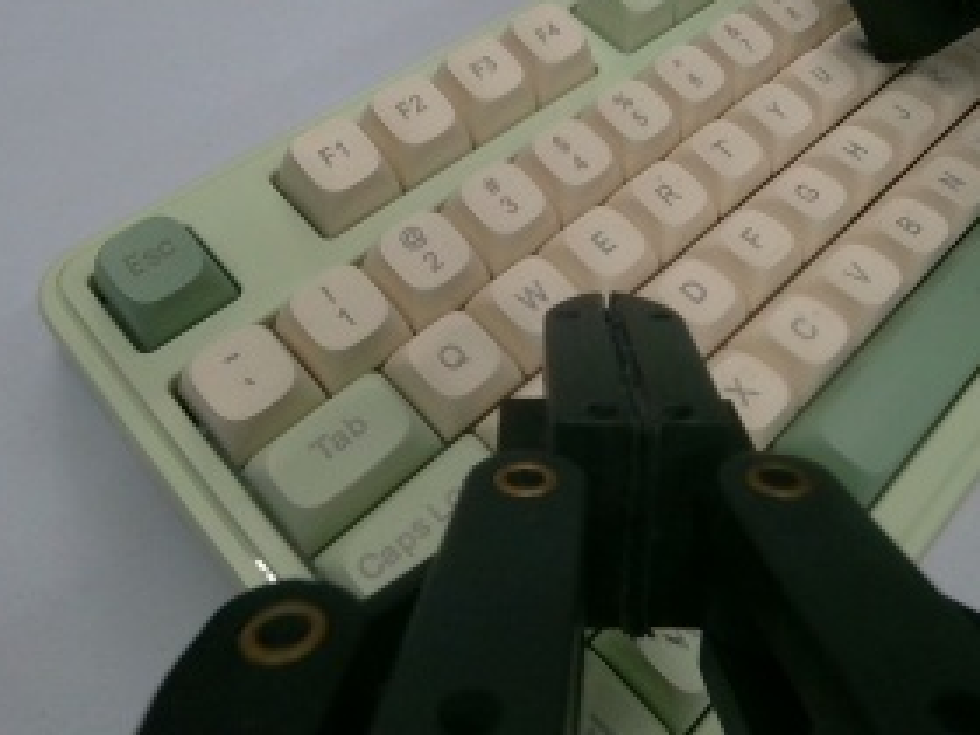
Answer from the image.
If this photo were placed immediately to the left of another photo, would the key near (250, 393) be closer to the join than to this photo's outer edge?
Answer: no
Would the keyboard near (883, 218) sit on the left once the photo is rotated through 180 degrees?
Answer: yes
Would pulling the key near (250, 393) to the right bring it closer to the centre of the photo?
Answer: yes
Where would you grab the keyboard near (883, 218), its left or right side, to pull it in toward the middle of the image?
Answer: left
